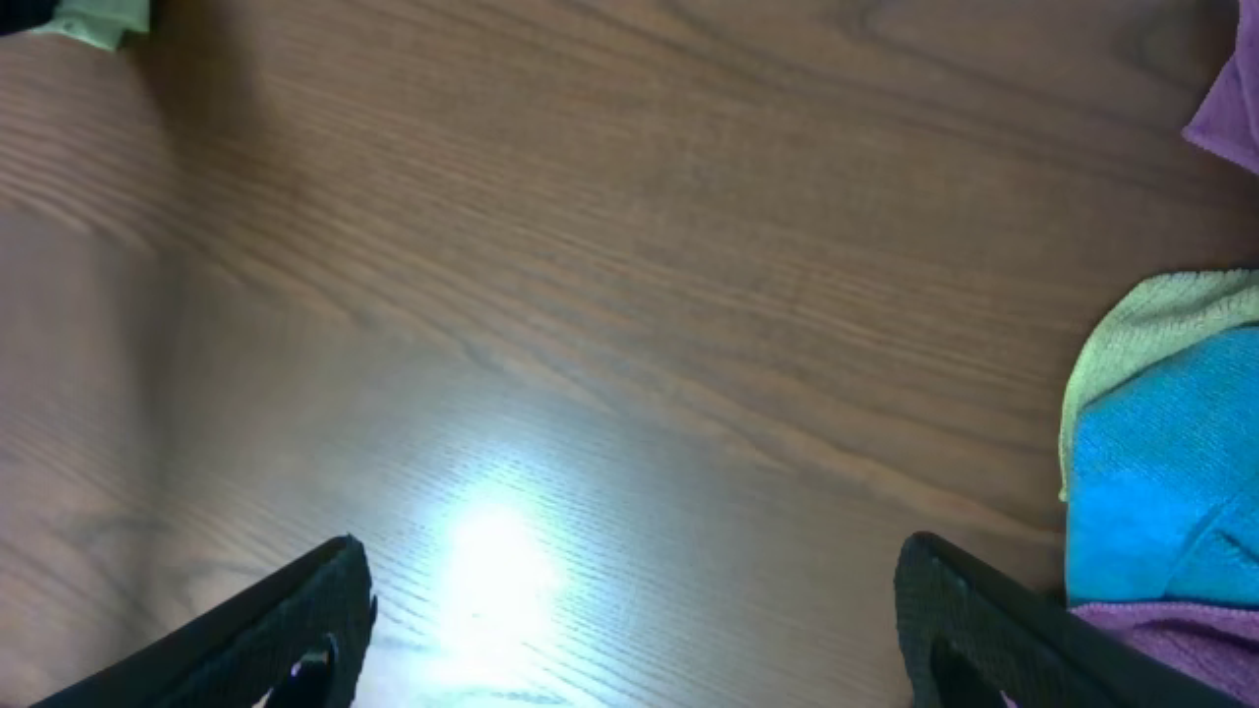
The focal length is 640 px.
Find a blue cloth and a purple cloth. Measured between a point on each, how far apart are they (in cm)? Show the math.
Blue cloth: at (1165, 465), depth ≈ 26.8 cm
Purple cloth: at (1200, 638), depth ≈ 27.7 cm
Offset across the image ≈ 8.1 cm
Depth offset = 27.7 − 26.8 = 0.9 cm
Straight-line distance = √(offset across the image² + depth offset²) = √(8.1² + 0.9²) = 8.1 cm
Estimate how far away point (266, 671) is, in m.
0.069
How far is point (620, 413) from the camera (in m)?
0.370
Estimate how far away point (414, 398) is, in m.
0.399
